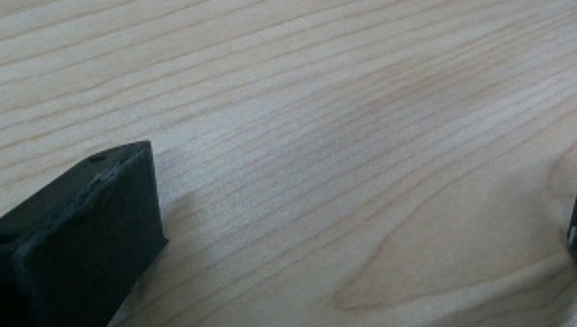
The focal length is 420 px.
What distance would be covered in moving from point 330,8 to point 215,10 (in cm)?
3.3

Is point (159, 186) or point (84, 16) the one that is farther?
point (84, 16)

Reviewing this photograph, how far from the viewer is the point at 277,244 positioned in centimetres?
9.5

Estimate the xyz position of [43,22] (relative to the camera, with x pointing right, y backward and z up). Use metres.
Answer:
(-0.070, -0.125, 0.041)

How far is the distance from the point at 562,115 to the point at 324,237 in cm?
6.9

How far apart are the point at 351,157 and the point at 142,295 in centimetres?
5.5

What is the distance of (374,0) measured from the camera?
4.74 inches

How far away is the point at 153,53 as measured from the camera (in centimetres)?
11.8

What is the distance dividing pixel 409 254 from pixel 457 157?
27 millimetres

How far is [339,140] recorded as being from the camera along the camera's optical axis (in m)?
0.104

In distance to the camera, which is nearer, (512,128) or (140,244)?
(140,244)

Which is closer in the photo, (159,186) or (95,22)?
(159,186)

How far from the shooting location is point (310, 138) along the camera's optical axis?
0.105 m

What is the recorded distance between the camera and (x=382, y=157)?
101mm

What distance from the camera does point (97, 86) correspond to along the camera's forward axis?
115 mm

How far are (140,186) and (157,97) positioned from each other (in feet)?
0.135

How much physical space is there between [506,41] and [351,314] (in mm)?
85

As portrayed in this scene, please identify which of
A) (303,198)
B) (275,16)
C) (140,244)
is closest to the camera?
(140,244)

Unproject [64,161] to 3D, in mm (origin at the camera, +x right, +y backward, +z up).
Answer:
(-54, -107, 1)

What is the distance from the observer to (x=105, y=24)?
12.3cm

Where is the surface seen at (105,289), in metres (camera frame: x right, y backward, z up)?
(-0.029, -0.070, -0.020)

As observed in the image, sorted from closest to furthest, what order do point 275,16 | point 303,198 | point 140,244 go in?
point 140,244 < point 303,198 < point 275,16

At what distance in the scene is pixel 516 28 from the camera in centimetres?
11.3
